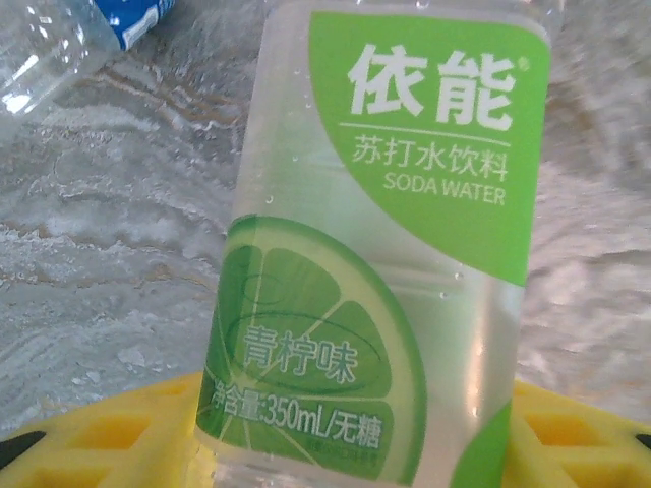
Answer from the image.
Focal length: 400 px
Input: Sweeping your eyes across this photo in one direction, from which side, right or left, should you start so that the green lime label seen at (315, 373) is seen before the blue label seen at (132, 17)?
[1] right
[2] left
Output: [1]
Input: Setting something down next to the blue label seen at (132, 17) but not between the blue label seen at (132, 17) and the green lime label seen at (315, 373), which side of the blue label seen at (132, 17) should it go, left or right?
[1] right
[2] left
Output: [2]
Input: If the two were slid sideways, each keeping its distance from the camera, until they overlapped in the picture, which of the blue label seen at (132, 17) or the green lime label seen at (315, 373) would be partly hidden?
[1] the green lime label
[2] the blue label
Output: [2]
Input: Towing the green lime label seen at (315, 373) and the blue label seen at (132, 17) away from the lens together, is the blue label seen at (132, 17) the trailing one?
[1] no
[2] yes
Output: [1]
